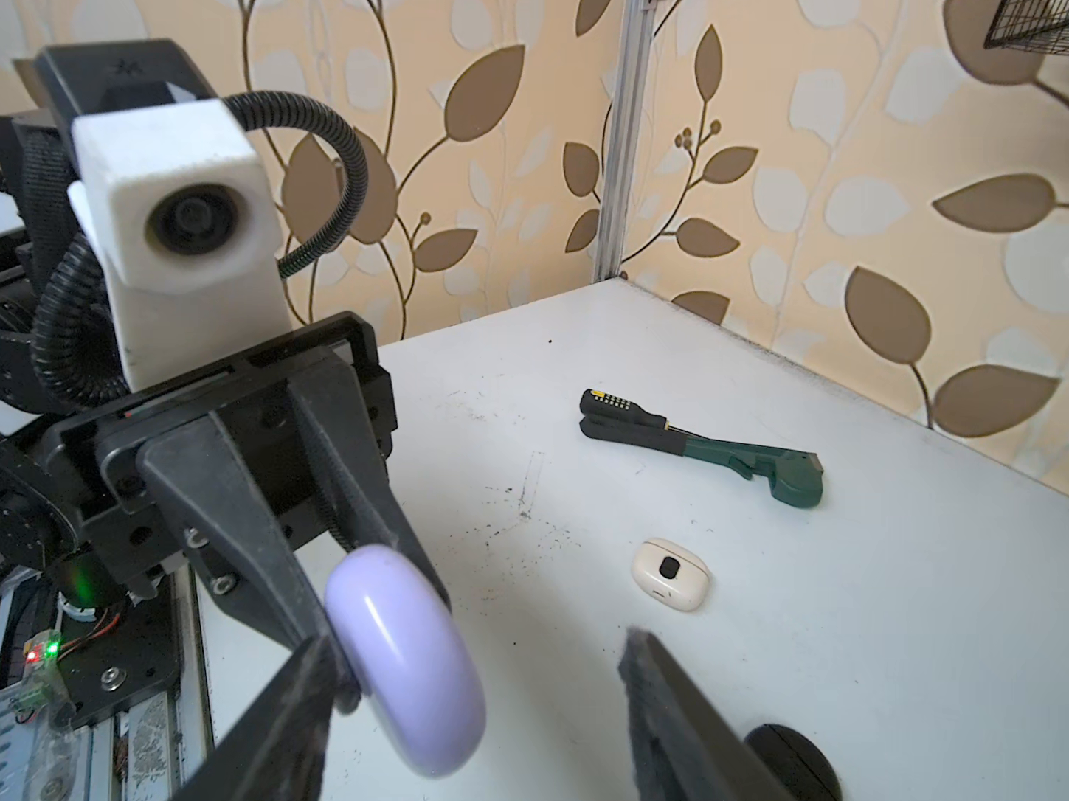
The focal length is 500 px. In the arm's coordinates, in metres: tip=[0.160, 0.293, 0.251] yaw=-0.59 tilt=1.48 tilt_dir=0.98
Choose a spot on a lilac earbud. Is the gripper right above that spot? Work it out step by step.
Lilac earbud: pixel (388, 615)
Where the gripper would land: (472, 704)
Gap right in the picture ≈ -0.018 m
Gap up in the picture ≈ 0.011 m
Picture right, in the arm's axes = (cos(yaw), sin(yaw)) = (cos(-0.59), sin(-0.59)) = (0.831, -0.556)
Picture up, in the arm's axes = (-sin(yaw), cos(yaw)) = (0.556, 0.831)
Move = gap right × picture right + gap up × picture up = -0.018 × (0.831, -0.556) + 0.011 × (0.556, 0.831) = (-0.009, 0.019) m
New position = tip + move = (0.160, 0.293) + (-0.009, 0.019) = (0.151, 0.312) m
Distance to move = √((-0.009)² + 0.019²) = 0.021 m
Lined up (within 0.02 m)? 0.021 ≥ 0.02, so no
